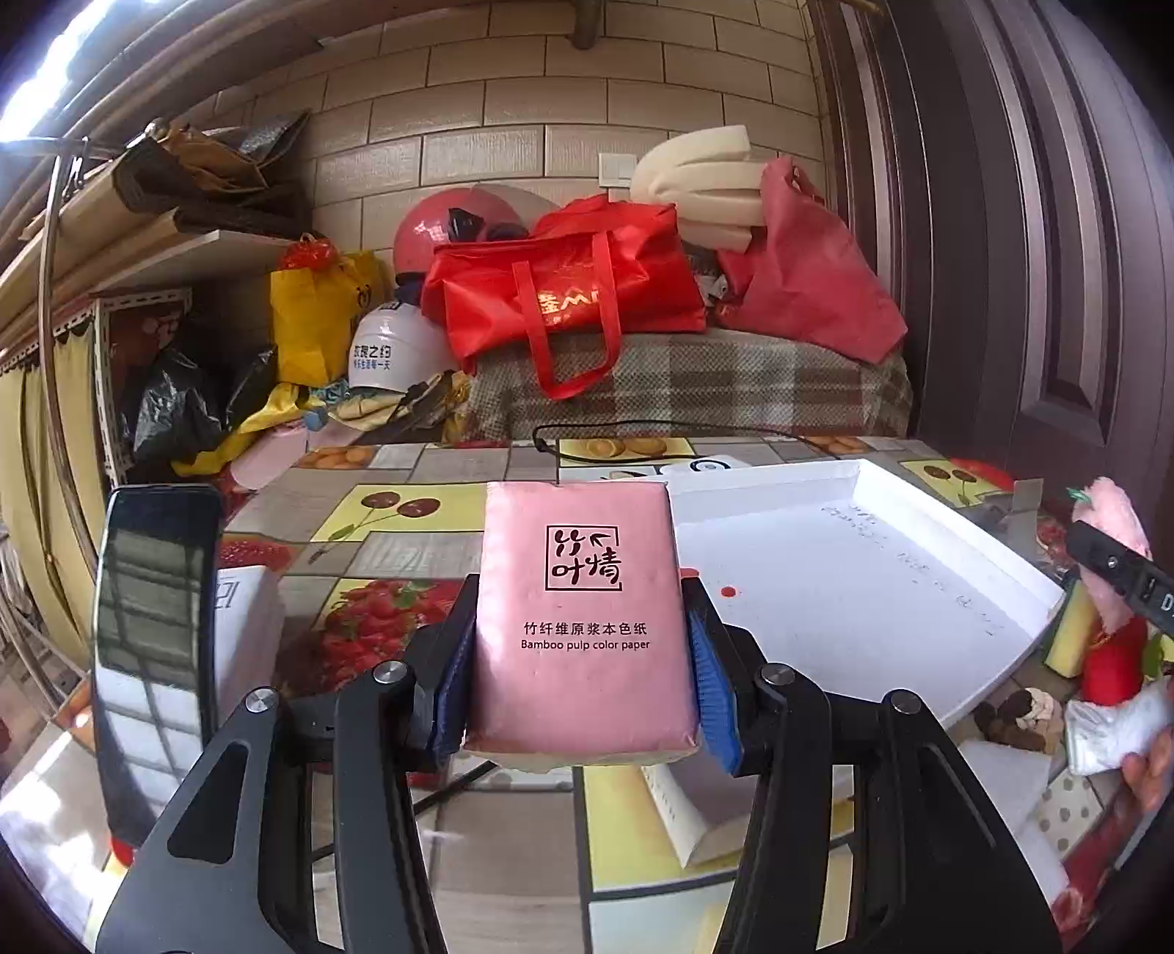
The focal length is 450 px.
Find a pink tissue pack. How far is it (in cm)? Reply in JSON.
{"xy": [580, 617], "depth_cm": 9.4}
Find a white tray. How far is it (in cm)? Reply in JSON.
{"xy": [866, 588], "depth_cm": 25.6}
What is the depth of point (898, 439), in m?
0.54
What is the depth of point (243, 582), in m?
0.20
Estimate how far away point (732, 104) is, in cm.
73.4
